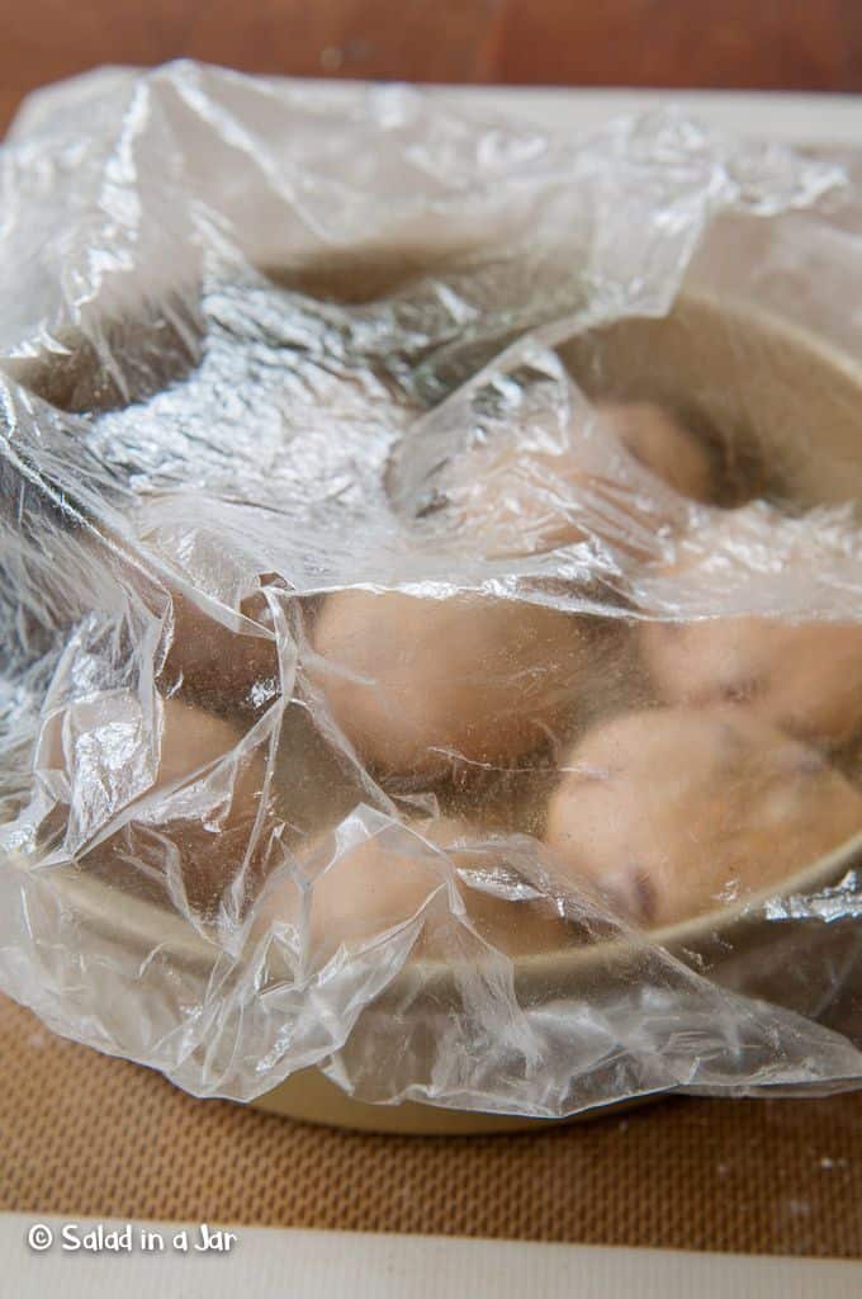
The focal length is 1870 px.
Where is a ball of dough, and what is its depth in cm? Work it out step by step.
Location: (413, 891)
Opposite edges: (270, 888), (553, 905)
Apparent size = √((553 - 270)² + (905 - 888)²) = 284 px
Real size ≈ 6.6 cm
Distance = focal length × real size / apparent size = 1870 × 6.6 / 284 = 43.5 cm
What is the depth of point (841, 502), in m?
0.53
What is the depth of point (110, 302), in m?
0.51
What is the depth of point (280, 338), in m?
0.55
